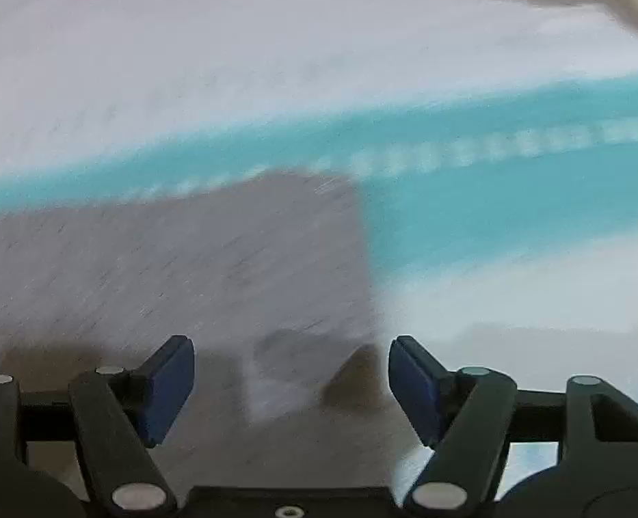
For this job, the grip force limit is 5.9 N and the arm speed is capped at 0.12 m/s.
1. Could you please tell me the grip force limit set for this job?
The grip force limit is 5.9 N.
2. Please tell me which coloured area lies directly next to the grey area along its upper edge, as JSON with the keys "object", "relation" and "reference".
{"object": "teal band", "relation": "next to", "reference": "grey area"}
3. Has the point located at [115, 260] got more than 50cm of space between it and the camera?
No
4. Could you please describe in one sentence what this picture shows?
A two-fingered black gripper is held open over what looks like soft fabric in white, teal and grey.
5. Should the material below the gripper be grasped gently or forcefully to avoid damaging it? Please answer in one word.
Gently
